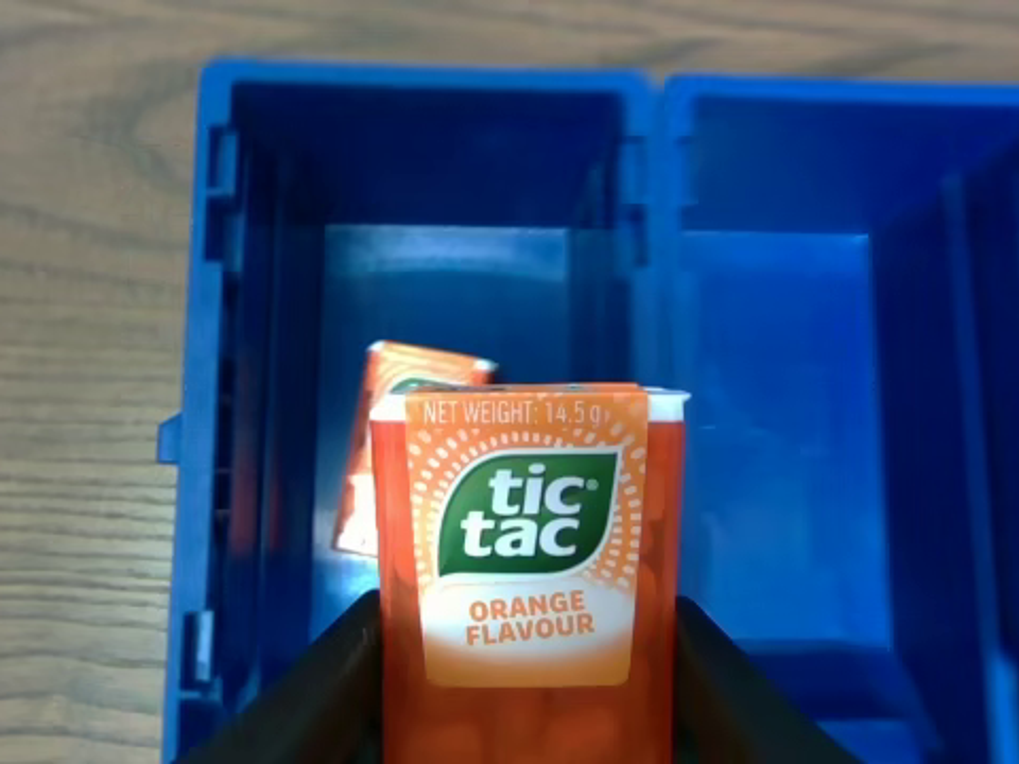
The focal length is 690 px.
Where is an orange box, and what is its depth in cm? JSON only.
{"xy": [525, 474], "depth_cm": 8.0}
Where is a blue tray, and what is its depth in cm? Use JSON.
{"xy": [848, 255], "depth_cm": 23.4}
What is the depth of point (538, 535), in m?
0.080
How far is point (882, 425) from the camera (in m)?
0.223
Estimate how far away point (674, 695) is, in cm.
7.0
